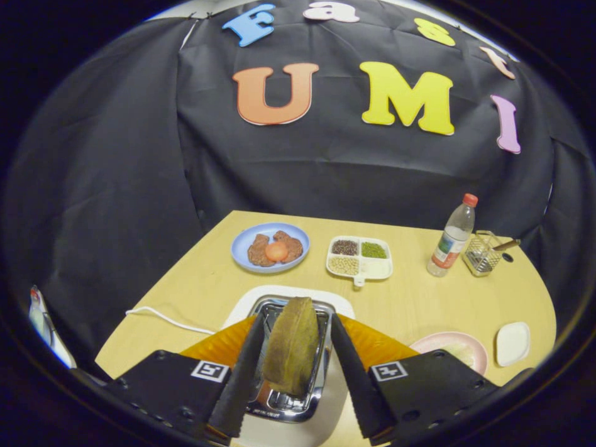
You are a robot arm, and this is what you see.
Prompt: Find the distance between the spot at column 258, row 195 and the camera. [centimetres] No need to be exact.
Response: About 80 centimetres

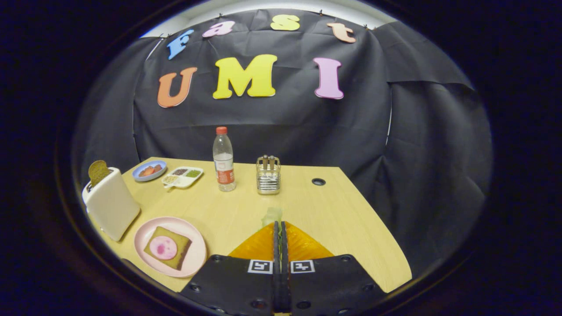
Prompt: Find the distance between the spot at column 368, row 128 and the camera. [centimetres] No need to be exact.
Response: About 73 centimetres

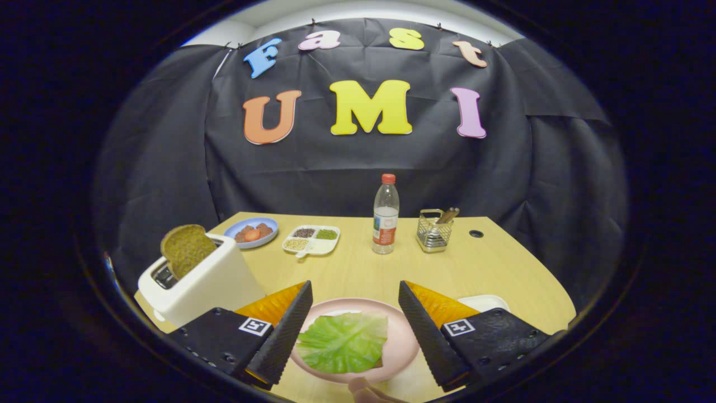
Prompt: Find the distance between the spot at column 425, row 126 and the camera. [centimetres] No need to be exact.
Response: About 70 centimetres

